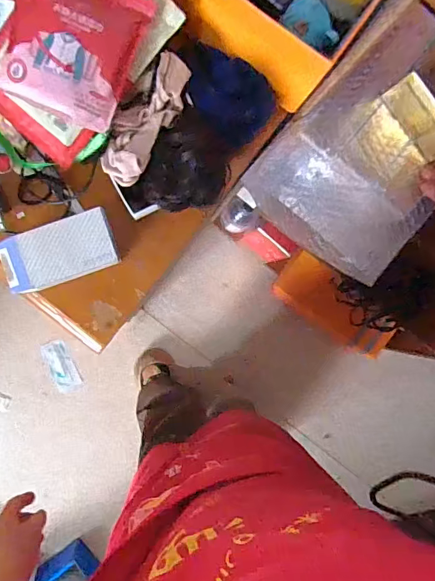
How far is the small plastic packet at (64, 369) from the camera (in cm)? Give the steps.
Edge pixels: (51, 341), (71, 391)
Real size ≈ 14.0 cm
Size in pixels = √((71 − 51)² + (391 − 341)²) = 54 px
Focal length ≈ 440 px
Depth = focal length × real size / size in pixels = 440 × 14.0 / 54 = 114.1 cm
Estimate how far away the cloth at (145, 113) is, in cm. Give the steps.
Edge pixels: (181, 60), (108, 176)
Real size ≈ 14.0 cm
Size in pixels = √((181 − 108)² + (176 − 60)²) = 137 px
Depth = focal length × real size / size in pixels = 440 × 14.0 / 137 = 45.0 cm
